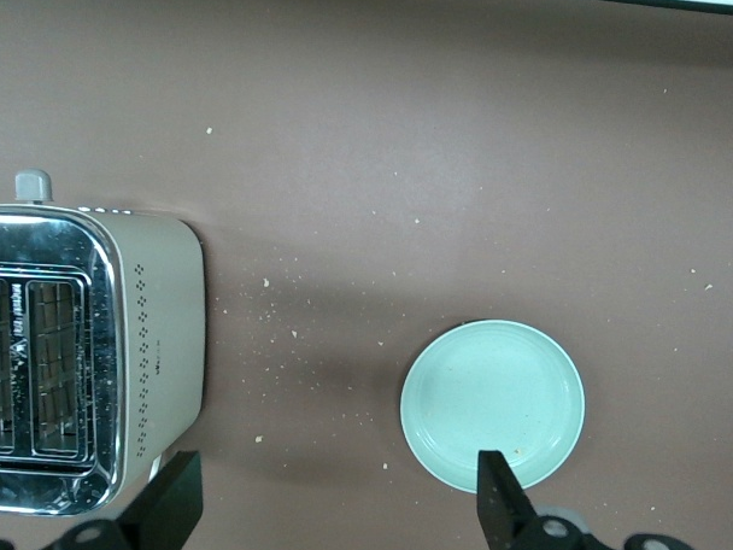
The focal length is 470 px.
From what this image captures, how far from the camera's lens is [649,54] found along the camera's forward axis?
0.480 metres

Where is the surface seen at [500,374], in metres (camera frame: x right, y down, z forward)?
(0.149, 0.111, 0.515)

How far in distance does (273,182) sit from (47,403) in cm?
29.3

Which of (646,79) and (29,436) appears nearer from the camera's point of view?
(29,436)

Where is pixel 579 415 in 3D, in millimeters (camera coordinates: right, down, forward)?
(232, 153, 501)

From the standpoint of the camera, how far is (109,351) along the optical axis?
35.4 centimetres

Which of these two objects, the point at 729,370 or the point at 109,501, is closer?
the point at 109,501

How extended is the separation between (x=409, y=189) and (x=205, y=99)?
24.2cm

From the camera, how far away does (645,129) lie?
48.7 centimetres

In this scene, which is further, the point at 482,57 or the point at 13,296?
the point at 482,57

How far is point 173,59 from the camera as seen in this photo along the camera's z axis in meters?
0.508

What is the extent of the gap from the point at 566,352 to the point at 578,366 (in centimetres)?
2.1

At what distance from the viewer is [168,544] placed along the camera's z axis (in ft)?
0.412

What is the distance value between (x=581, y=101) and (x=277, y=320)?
403 millimetres

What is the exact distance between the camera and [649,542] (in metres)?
0.095

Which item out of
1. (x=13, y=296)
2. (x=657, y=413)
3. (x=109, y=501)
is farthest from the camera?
(x=657, y=413)

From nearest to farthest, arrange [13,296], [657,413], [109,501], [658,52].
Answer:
[13,296], [109,501], [658,52], [657,413]

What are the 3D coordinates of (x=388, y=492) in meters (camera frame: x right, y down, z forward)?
(0.026, 0.257, 0.544)

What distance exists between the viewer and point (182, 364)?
0.466 metres

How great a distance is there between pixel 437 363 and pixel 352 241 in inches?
6.46

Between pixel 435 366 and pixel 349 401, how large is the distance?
0.354 feet

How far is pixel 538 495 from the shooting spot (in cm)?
53.4

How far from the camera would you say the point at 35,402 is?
0.363m
